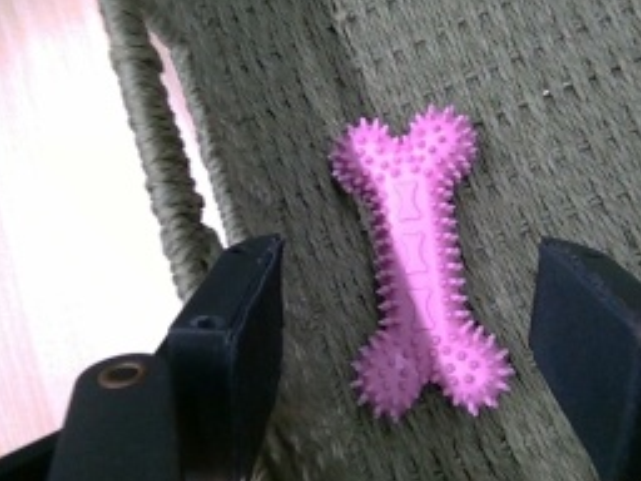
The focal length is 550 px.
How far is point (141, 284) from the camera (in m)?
0.255
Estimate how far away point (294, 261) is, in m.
0.237
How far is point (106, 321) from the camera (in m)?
0.255
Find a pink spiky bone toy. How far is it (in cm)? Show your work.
Location: (419, 269)
Endpoints: (395, 137), (434, 382)
Apparent size = √((434 − 395)² + (382 − 137)²) = 248 px
Real size ≈ 9.3 cm
Depth = focal length × real size ÷ apparent size = 550 × 9.3 ÷ 248 = 20.6 cm
